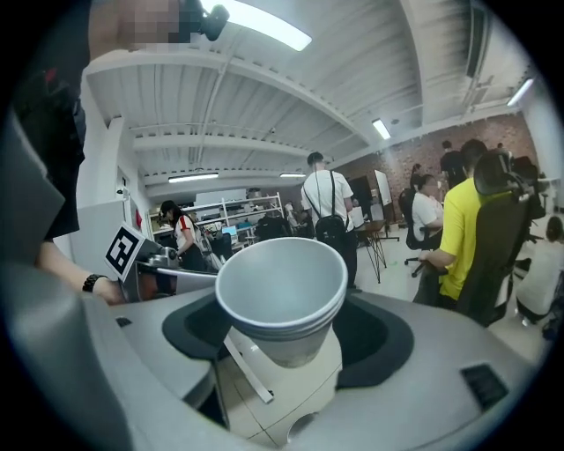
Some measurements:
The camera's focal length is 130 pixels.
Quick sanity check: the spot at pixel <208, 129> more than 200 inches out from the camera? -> No
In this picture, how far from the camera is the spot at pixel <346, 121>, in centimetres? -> Close to 220.3 centimetres.
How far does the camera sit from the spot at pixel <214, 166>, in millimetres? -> That's 3387 millimetres.
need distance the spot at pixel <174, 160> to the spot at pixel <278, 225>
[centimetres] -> 295.0 centimetres
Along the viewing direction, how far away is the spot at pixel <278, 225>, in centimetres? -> The depth is 329.0 centimetres.
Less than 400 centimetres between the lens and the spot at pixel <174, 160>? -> Yes
